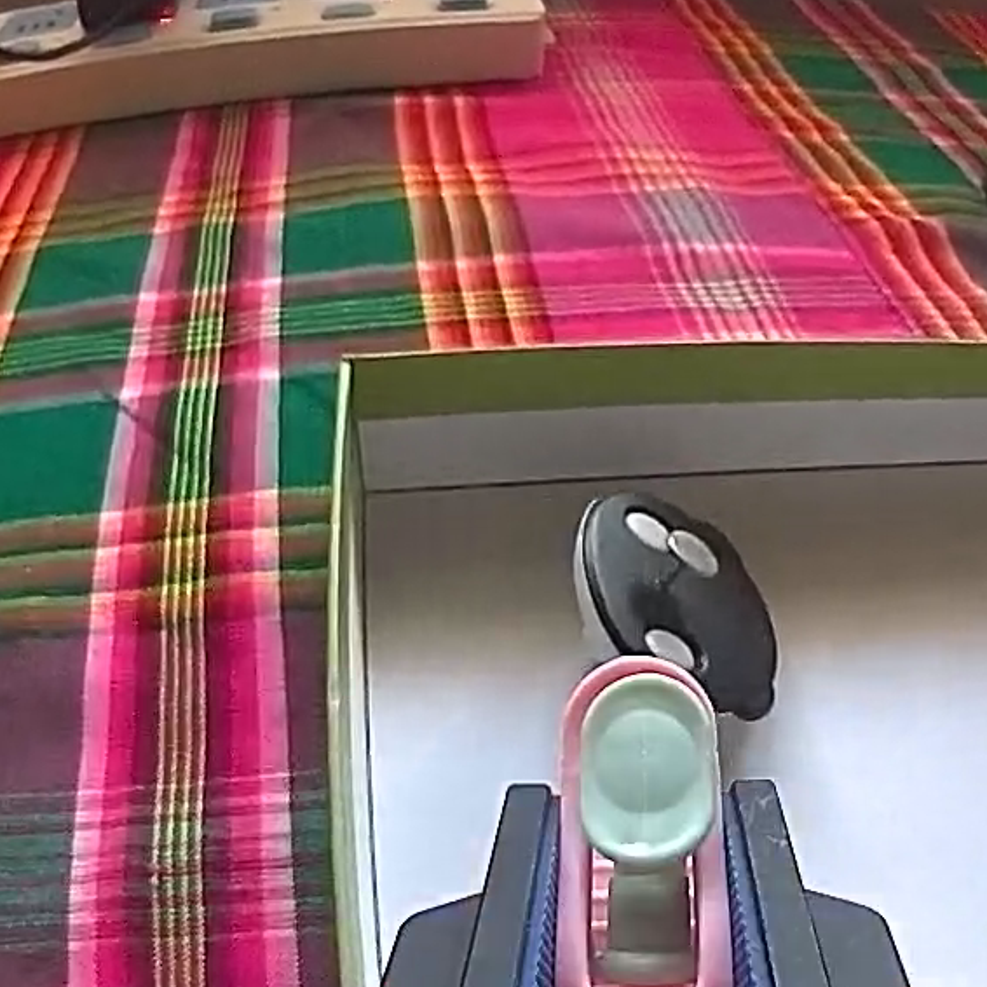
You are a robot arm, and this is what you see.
Using a camera frame where z increases straight out from the lens, is the z value of the pale mint oval cap at 649,785 smaller than that of the power strip? Yes
Would a gripper starting at the left edge of the image have more or less risk of hitting the pale mint oval cap at 649,785 than one at the right edge? Less
If the power strip and the pale mint oval cap at 649,785 swapped places, would the power strip end up farther from the camera than it is now? No
A bar sliding in from the left side of the image would reach which one last, the power strip or the pale mint oval cap at 649,785? The pale mint oval cap
